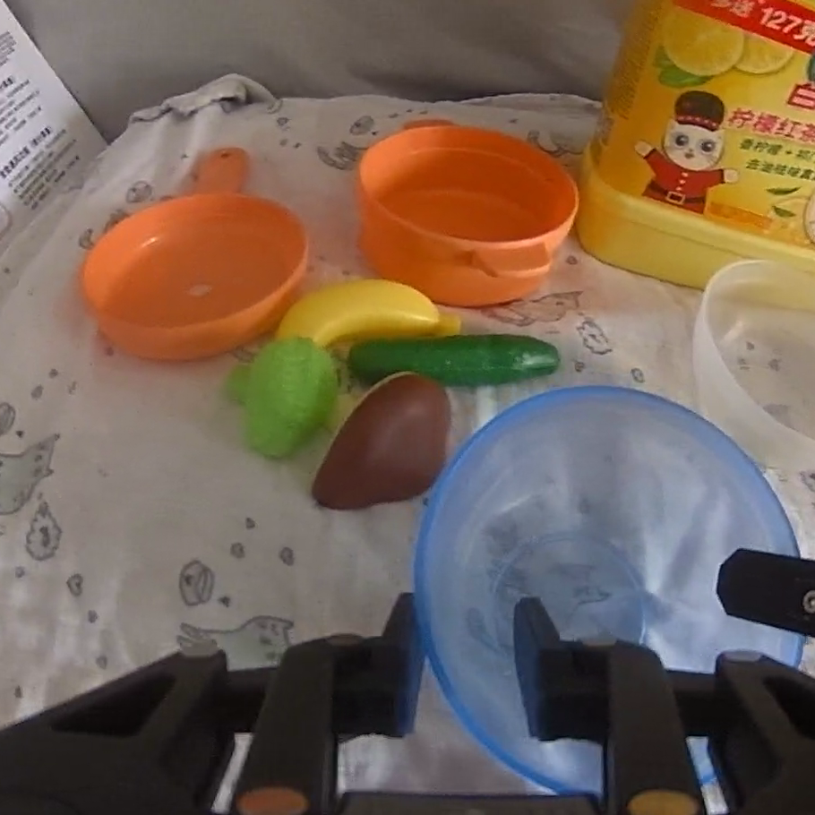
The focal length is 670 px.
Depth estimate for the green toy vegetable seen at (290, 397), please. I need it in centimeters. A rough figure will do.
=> 20 cm
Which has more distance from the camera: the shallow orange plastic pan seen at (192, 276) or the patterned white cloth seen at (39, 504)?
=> the shallow orange plastic pan
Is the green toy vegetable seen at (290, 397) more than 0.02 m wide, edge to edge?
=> yes
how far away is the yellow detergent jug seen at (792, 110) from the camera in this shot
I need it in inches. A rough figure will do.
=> 8 in
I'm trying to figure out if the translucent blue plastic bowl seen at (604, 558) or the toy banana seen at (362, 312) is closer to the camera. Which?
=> the translucent blue plastic bowl
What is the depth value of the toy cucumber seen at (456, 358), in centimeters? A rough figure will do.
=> 23 cm
